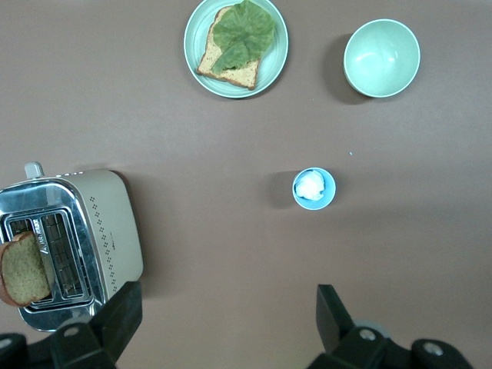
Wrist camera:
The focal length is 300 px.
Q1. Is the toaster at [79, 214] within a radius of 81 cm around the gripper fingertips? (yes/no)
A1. Yes

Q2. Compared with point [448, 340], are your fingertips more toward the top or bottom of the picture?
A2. Top

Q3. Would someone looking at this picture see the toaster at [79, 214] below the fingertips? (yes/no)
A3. No

